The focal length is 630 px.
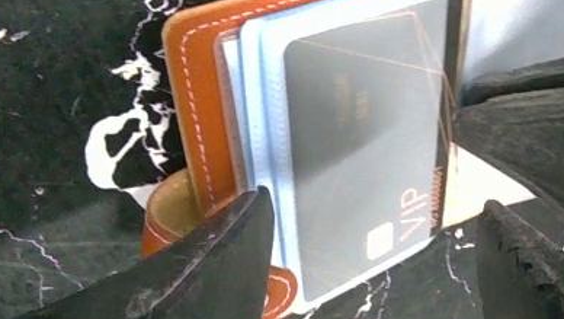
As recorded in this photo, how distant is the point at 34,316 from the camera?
8.5 centimetres

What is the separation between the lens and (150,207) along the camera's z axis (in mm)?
165

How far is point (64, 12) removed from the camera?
0.443ft

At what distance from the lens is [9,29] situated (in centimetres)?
13.3

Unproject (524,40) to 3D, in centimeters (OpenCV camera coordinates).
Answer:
(7.2, -3.5, 17.7)

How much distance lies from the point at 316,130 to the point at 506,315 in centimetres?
6.8

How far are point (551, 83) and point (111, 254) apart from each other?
0.128m

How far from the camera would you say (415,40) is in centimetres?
15.8

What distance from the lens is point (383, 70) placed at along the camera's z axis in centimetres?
15.8

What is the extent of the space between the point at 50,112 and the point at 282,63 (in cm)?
5.1

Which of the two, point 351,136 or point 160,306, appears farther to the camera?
point 351,136

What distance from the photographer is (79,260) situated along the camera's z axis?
0.169 metres

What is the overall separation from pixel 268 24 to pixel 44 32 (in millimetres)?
45

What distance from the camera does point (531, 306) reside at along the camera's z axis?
3.61 inches

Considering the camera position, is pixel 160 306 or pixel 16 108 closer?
pixel 160 306

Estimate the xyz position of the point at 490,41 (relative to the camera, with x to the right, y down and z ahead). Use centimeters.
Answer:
(6.0, -3.4, 17.3)

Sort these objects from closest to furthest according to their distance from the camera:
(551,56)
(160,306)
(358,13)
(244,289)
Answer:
(160,306), (244,289), (358,13), (551,56)

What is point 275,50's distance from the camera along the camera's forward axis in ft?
0.460

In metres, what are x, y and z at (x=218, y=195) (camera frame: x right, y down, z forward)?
(-0.015, 0.009, 0.157)

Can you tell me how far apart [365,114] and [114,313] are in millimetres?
95

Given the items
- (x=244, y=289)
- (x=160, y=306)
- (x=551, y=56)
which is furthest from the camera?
(x=551, y=56)

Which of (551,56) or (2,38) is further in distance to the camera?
(551,56)

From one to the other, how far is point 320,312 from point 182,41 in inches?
4.86
